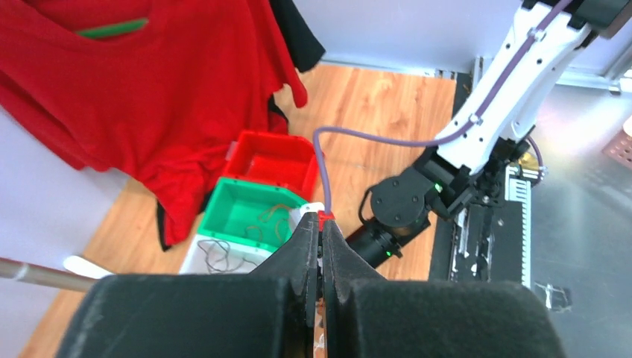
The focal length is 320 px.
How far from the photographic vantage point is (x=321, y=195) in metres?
0.68

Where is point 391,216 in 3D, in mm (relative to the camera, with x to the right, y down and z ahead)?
(75, 37, 345)

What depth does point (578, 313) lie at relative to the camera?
522 millimetres

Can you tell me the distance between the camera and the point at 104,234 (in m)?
0.70

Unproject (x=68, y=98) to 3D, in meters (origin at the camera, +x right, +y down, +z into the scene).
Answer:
(-0.421, -0.139, 0.530)

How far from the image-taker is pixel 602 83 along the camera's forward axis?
0.73m

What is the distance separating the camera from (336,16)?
826mm

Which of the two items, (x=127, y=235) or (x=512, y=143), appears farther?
(x=127, y=235)

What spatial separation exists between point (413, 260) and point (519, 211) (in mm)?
229

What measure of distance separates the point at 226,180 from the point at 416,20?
58.9 centimetres

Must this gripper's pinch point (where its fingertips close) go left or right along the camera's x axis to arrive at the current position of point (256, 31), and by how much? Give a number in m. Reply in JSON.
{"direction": "left", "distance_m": 0.108}

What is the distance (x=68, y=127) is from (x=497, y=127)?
66.6 cm

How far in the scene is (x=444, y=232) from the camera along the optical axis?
0.62 m

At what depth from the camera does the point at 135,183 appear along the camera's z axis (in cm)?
75.4

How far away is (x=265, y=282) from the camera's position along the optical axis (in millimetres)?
35

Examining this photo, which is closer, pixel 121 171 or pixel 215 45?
pixel 215 45

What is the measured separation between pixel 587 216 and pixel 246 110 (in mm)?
690

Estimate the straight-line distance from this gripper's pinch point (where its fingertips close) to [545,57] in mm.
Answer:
301

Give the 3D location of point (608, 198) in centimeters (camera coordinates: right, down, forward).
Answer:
(54.6, 3.1, 60.5)

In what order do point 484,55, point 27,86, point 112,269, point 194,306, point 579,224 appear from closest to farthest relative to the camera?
point 194,306, point 27,86, point 579,224, point 112,269, point 484,55

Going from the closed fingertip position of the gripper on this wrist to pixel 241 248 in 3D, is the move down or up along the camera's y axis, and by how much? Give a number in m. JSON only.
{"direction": "down", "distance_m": 0.098}

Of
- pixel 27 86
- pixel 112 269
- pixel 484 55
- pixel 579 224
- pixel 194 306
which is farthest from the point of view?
pixel 484 55

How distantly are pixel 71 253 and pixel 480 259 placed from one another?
81.6 cm

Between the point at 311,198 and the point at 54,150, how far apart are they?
1.603 feet

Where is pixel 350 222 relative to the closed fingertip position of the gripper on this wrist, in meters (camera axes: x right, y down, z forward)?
(0.059, 0.062, 0.498)

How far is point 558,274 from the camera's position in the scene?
55.3 cm

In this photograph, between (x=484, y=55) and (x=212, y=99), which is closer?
(x=212, y=99)
